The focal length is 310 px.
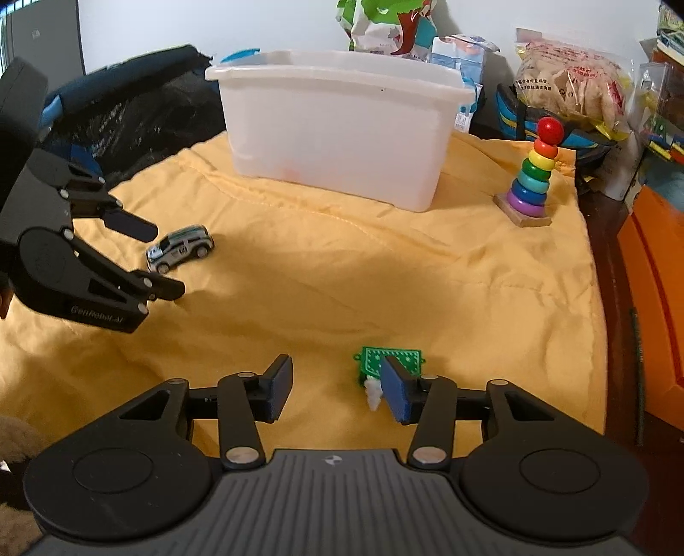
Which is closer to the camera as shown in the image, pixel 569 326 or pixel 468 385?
pixel 468 385

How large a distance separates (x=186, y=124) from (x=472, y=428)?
40.11 inches

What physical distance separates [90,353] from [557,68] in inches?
29.00

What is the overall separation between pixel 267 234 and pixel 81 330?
18.6cm

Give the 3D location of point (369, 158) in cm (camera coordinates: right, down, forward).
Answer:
(3.1, -12.1, 29.2)

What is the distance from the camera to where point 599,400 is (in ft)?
0.547

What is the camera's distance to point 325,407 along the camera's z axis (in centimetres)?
17.6

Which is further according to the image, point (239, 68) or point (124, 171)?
point (124, 171)

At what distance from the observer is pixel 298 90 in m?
0.254

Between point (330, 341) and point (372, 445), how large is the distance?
0.245 ft

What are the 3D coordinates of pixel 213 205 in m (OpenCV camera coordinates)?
(-0.130, -0.082, 0.312)

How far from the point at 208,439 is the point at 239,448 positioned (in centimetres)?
12.3

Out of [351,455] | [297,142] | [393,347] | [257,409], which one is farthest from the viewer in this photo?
[297,142]

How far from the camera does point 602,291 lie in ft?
0.880

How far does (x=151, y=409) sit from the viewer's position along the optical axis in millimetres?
72

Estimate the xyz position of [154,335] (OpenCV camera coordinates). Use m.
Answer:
(-0.131, 0.037, 0.200)

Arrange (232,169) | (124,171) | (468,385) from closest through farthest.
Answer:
(468,385), (232,169), (124,171)

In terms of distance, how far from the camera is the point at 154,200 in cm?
32.0

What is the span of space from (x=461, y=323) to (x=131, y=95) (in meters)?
0.634

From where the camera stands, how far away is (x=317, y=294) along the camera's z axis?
0.236 metres

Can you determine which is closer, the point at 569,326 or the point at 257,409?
the point at 257,409

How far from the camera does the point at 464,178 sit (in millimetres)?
379

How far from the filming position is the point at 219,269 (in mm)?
250
